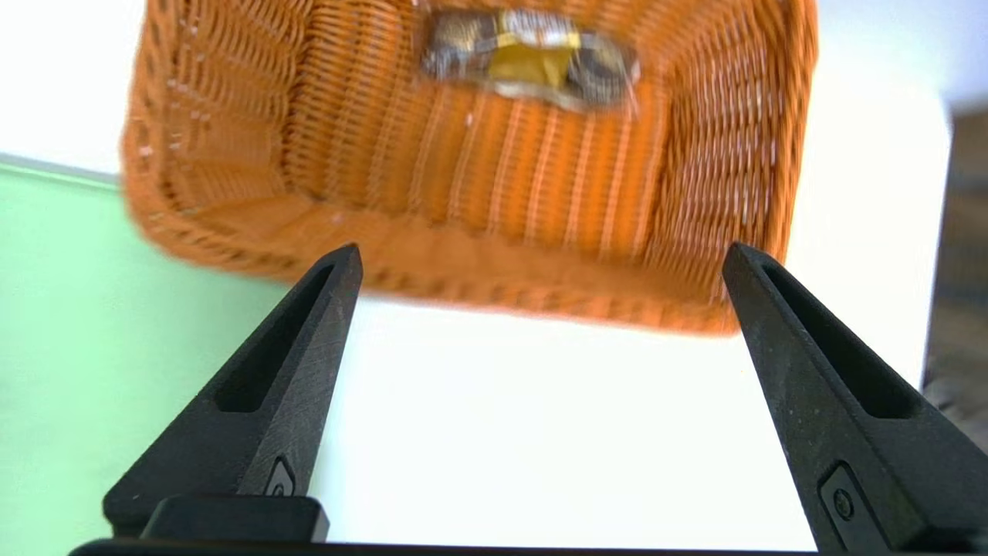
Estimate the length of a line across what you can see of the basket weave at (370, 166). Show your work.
Physical size: about 29.9 cm
Endpoints: (124, 166), (798, 166)
Size in pixels = 798 - 124 = 674 px
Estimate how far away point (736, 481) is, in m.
0.34
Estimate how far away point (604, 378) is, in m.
0.32
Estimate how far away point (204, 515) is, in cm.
5.5
